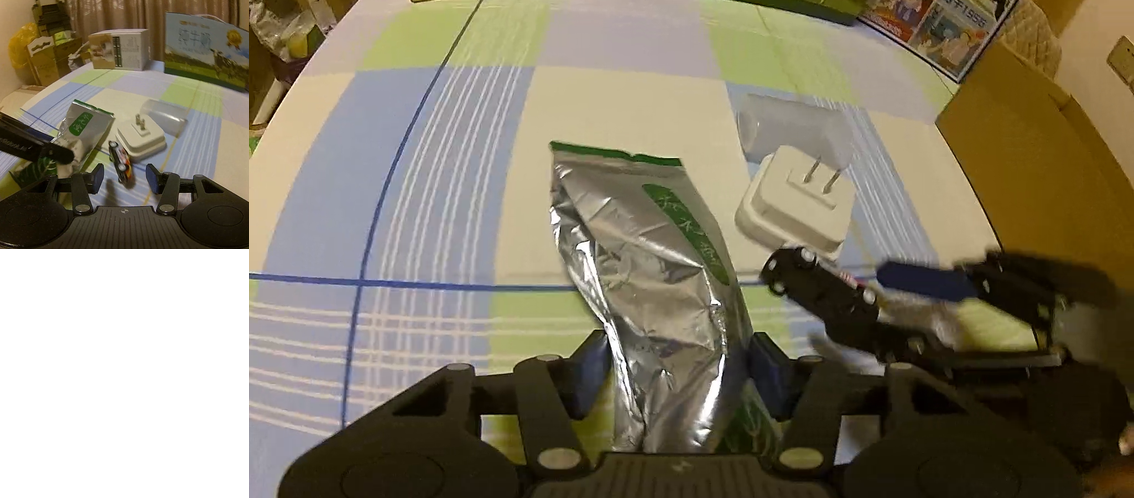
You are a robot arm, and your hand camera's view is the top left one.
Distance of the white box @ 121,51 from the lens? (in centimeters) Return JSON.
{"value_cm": 41.4}
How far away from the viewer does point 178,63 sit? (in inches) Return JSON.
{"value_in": 14.9}
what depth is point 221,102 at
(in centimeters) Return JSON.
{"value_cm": 28.7}
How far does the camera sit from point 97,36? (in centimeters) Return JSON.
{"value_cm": 40.6}
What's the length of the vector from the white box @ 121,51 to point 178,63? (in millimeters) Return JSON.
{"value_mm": 179}
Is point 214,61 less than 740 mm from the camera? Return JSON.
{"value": true}
